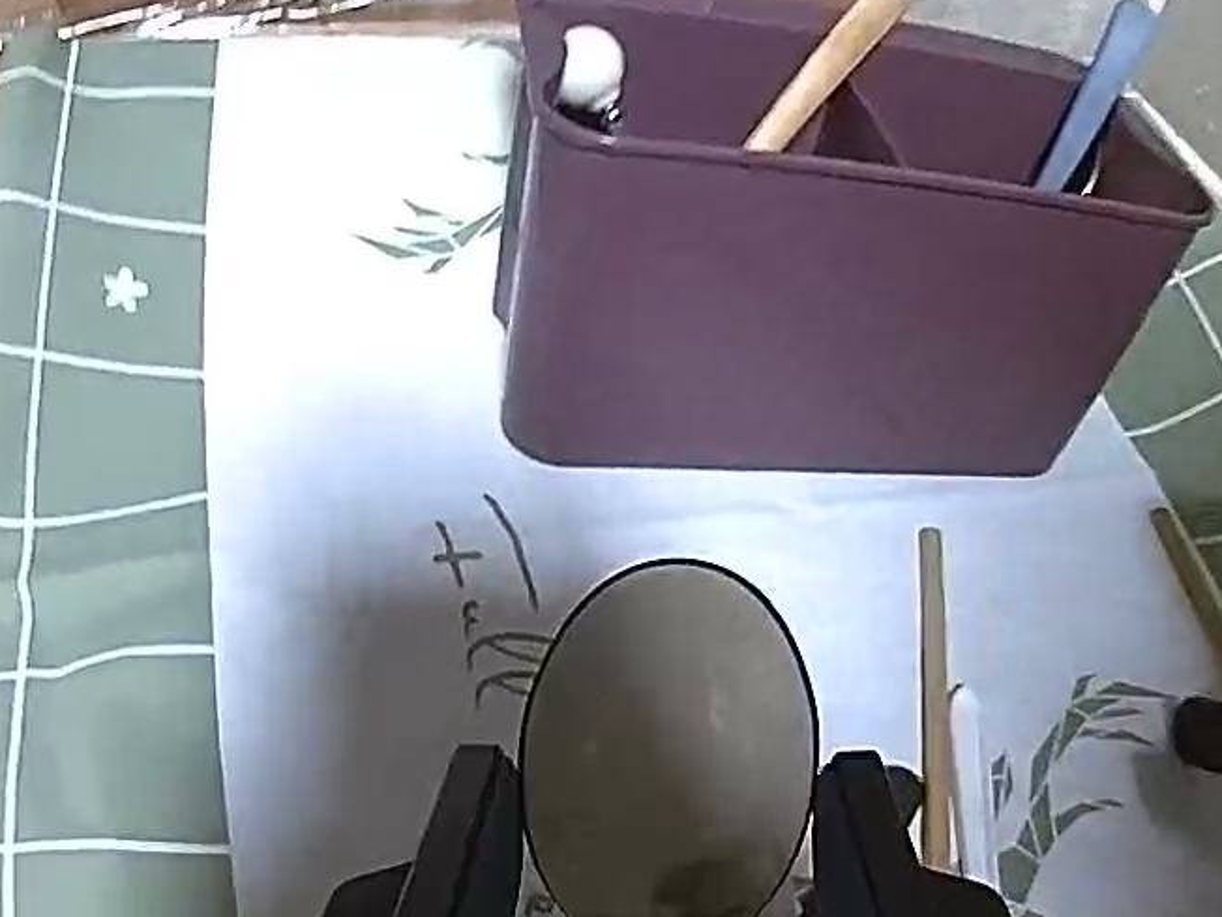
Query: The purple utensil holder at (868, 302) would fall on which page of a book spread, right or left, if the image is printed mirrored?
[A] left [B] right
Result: [A] left
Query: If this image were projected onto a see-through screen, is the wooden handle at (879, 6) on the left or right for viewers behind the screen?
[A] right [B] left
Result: [B] left
